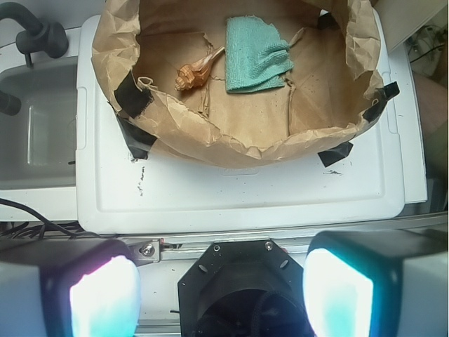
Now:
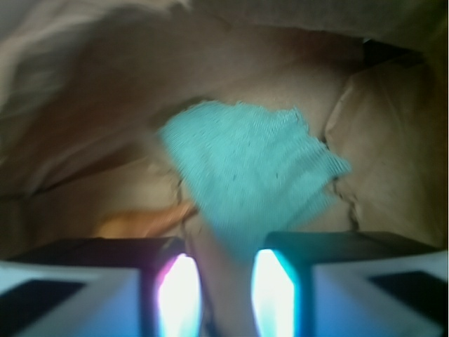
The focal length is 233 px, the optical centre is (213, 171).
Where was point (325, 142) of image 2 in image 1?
[288, 53]
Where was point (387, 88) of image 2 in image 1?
[324, 41]
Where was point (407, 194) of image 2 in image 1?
[320, 93]
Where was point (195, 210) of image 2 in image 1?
[216, 66]
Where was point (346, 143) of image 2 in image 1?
[297, 60]
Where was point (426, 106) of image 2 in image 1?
[339, 51]
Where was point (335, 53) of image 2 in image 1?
[304, 18]
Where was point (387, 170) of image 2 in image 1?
[313, 79]
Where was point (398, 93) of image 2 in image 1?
[328, 44]
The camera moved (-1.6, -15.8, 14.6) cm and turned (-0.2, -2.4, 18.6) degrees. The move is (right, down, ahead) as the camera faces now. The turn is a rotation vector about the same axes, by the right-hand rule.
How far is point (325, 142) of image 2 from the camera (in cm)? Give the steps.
Match in image 1: (288, 53)
Lens distortion: small
With the camera's turn undone = (288, 53) rotated by (0.2, 2.4, -18.6) degrees = (256, 31)
Shift in y = 31 - 142 = -111 px
Pixels from centre = 31 - 171 = -140 px
Depth = (focal length · move down - pixels from centre · move ahead) / shift = (233 · (-15.8) - (-140) · 14.6) / (-111) = (-3681.4 - (-2044)) / (-111) = -1637.4 / (-111) = 14.8 cm
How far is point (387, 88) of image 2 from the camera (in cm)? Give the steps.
Match in image 1: (324, 41)
Lens distortion: too large to triangulate
Estimated depth ≈ 13.8 cm
